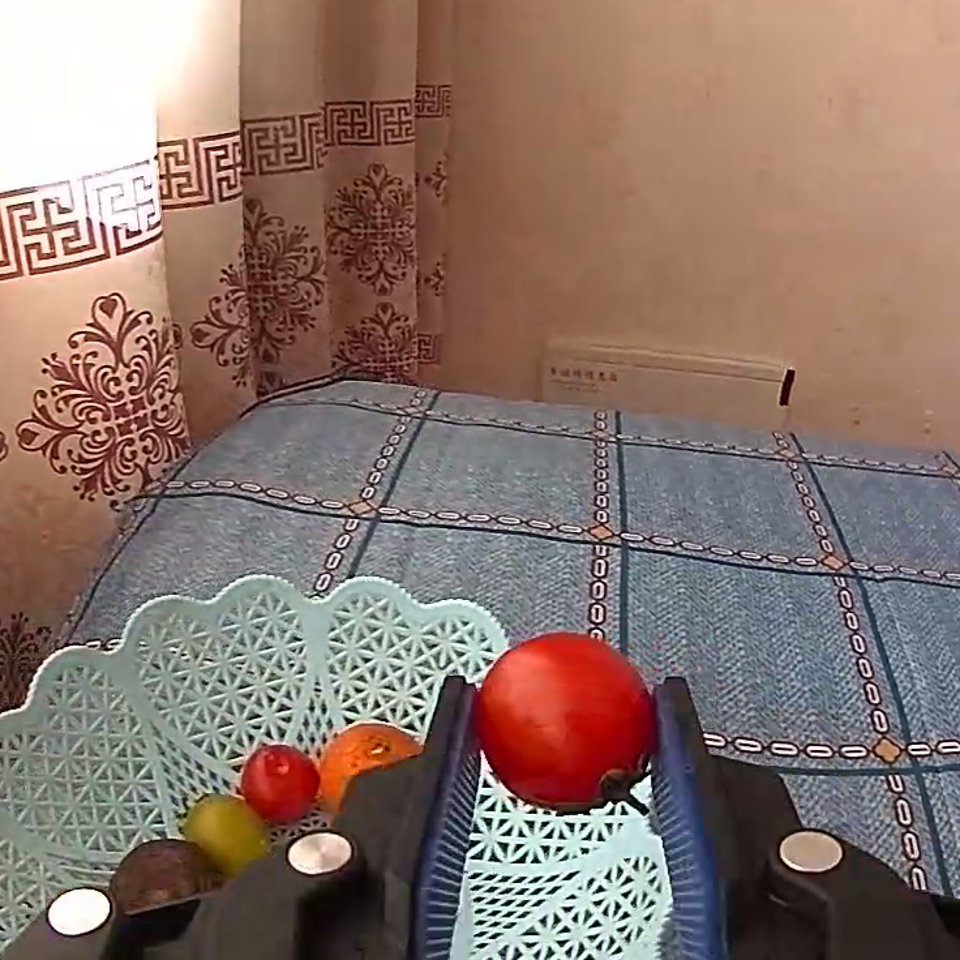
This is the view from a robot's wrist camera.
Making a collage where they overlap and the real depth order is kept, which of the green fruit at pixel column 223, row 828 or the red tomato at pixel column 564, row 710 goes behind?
the green fruit
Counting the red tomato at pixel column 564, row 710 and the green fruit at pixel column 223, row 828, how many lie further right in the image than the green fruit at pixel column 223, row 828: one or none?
one
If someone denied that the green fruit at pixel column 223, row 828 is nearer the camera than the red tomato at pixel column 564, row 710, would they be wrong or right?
right
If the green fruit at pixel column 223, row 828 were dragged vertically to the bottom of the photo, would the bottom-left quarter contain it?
yes
